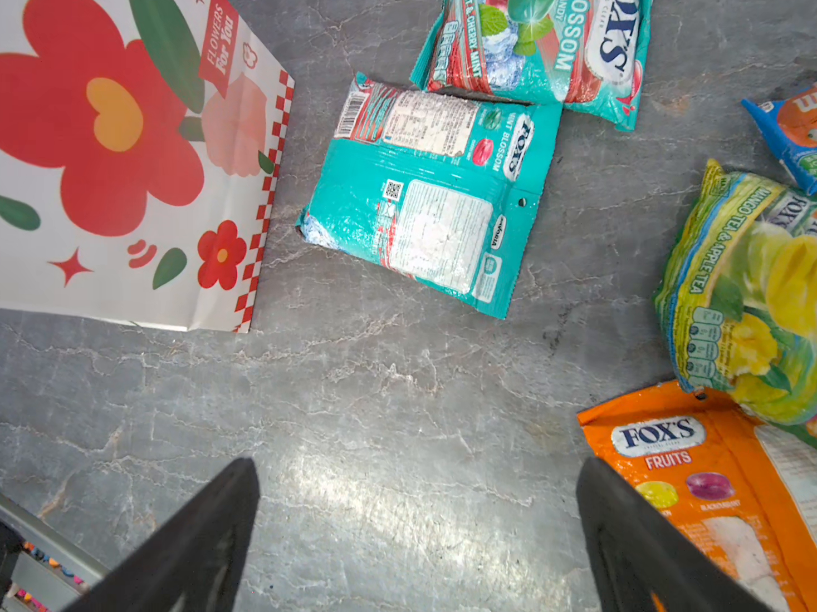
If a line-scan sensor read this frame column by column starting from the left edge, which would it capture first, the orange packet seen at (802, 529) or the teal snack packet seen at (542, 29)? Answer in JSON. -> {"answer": "the teal snack packet"}
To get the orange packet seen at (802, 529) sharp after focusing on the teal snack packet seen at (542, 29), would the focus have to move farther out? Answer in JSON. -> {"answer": "no"}
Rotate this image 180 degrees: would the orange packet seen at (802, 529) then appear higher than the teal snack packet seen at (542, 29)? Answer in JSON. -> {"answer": "yes"}
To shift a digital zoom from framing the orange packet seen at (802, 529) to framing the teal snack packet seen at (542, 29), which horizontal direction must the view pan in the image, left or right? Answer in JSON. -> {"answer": "left"}
